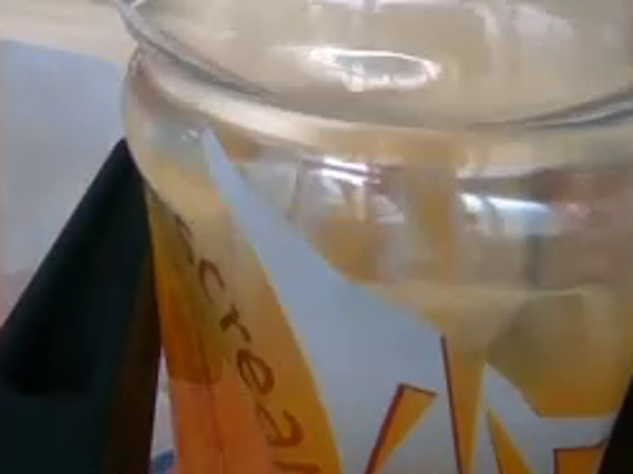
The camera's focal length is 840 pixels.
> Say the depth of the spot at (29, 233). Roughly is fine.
0.27 m, roughly.
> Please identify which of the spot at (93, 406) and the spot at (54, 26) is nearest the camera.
It looks like the spot at (93, 406) is nearer.
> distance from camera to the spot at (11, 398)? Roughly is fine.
Its depth is about 0.08 m.
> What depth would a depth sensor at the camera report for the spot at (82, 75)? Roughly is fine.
I'd estimate 0.26 m.
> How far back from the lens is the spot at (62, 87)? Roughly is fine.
0.26 m, roughly.
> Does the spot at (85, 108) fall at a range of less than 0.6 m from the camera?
Yep.
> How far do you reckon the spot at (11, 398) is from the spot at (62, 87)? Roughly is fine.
0.20 m
